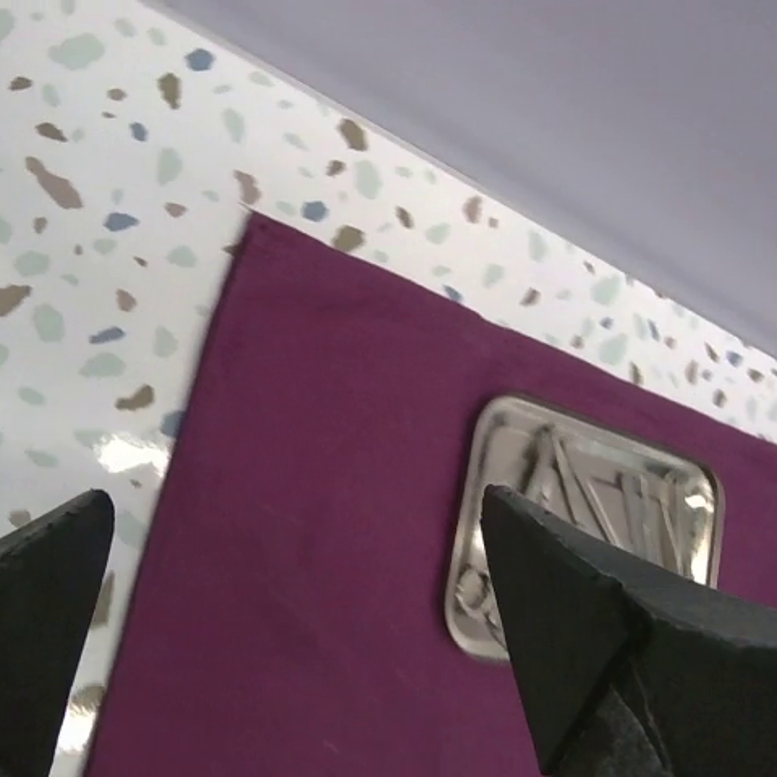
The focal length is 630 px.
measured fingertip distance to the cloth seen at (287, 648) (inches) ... 8
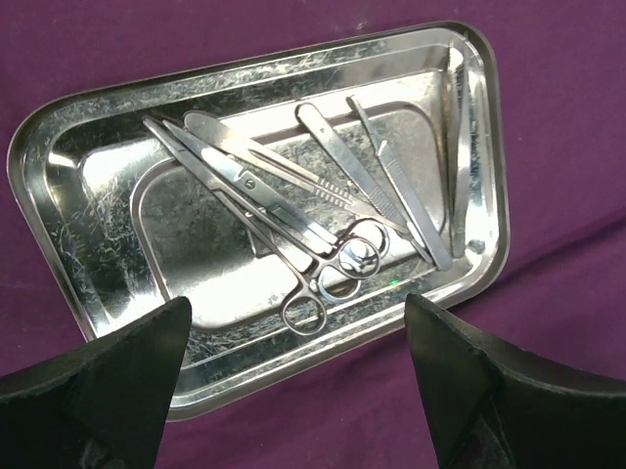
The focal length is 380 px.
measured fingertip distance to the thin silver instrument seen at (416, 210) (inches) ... 4
